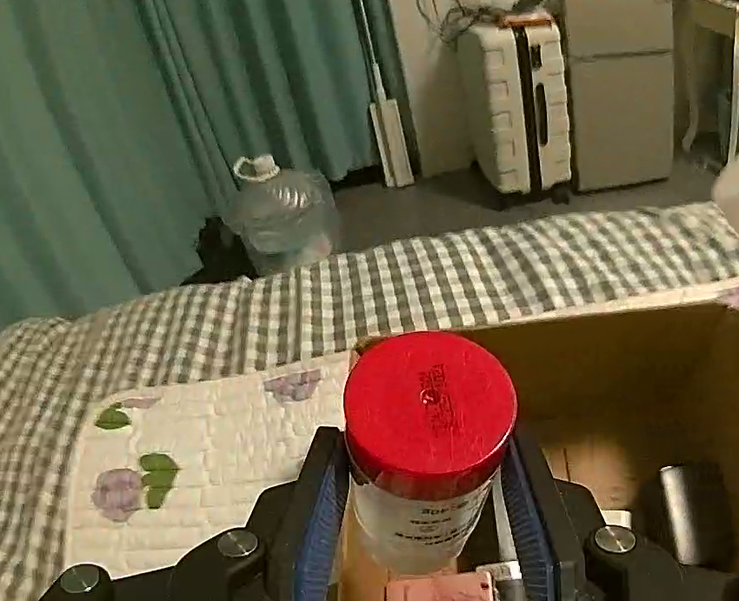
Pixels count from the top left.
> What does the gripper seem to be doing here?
It seems to be holding a container over an open cardboard box, either picking it up or putting it in.
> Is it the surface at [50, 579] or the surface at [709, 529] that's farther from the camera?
the surface at [50, 579]
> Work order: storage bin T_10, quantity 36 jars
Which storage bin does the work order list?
Bin T_10
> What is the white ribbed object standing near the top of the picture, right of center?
It is a white hard-shell suitcase.
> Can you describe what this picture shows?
A gripper holds a red-lidded jar above a cardboard box on a bed with a floral quilted cover, with green curtains, a large clear plastic bottle and a white suitcase in the background.
